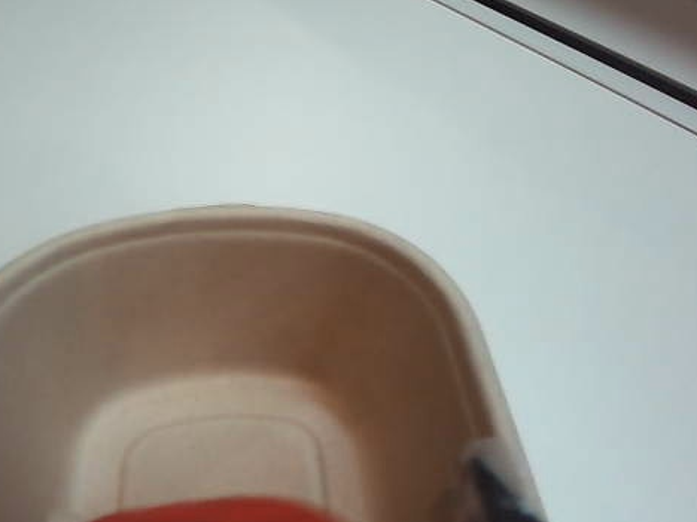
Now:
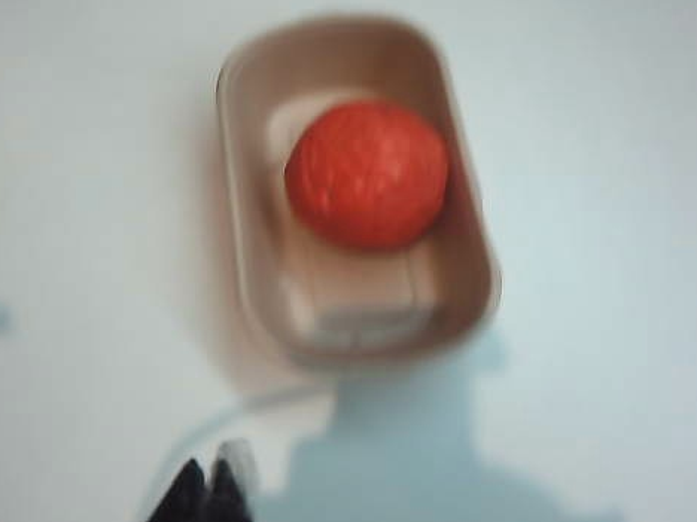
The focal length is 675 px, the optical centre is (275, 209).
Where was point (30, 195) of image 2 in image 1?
out of view
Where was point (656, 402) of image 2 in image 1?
out of view
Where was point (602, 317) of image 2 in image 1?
out of view
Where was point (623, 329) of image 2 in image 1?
out of view
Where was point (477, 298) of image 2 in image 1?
out of view
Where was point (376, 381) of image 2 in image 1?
out of view
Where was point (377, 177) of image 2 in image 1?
out of view
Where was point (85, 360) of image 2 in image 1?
out of view
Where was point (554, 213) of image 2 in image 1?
out of view
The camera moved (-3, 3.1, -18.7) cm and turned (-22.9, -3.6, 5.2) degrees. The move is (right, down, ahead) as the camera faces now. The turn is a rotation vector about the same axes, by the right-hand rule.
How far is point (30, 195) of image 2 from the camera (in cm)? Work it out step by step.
In image 1: out of view, so can't triangulate
Estimated depth ≈ 38.0 cm
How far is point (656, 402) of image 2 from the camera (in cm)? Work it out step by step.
In image 1: out of view, so can't triangulate
Estimated depth ≈ 30.2 cm
